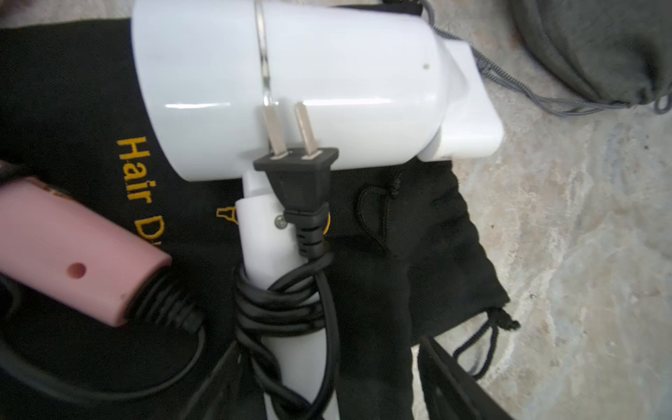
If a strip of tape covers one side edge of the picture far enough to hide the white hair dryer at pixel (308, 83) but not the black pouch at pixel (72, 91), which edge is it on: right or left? right
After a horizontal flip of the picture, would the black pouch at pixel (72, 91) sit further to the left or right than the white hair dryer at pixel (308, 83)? right
